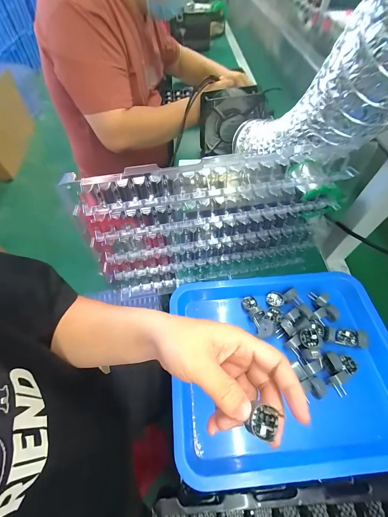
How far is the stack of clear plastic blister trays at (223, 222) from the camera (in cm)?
35.3
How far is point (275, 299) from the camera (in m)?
0.400
